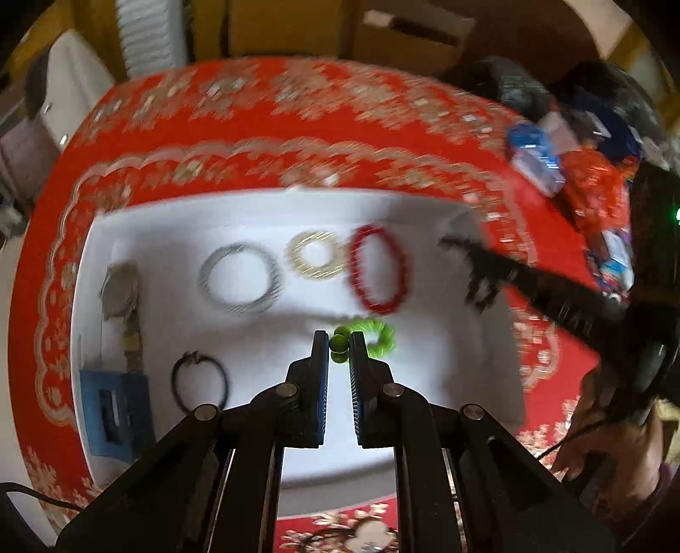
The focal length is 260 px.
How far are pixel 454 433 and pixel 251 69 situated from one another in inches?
18.34

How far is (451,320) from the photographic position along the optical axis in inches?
8.12

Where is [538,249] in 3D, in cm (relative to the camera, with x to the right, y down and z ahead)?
(27.2, -3.9, 27.7)

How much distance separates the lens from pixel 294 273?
7.50 inches

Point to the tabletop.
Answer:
[264,106]

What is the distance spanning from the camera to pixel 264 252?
0.624ft

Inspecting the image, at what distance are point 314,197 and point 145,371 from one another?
0.588 feet

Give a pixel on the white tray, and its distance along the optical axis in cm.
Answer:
(475,383), 19.1 cm

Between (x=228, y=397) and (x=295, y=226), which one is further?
(x=295, y=226)

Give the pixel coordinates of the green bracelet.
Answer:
(374, 337)

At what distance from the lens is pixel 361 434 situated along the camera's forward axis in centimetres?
6.7

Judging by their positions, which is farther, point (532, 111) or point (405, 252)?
point (532, 111)

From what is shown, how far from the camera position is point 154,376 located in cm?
14.2

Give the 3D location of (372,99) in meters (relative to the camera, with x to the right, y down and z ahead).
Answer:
(0.051, -0.255, 0.308)

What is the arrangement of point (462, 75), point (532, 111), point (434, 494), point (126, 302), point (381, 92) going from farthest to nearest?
point (462, 75)
point (532, 111)
point (381, 92)
point (126, 302)
point (434, 494)

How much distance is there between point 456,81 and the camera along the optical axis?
2.071ft

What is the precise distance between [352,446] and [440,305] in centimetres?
13.3

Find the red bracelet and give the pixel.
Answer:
(378,272)

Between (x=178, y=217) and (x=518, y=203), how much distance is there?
1.332ft

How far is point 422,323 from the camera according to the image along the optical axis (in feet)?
0.655

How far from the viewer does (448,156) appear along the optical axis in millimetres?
294
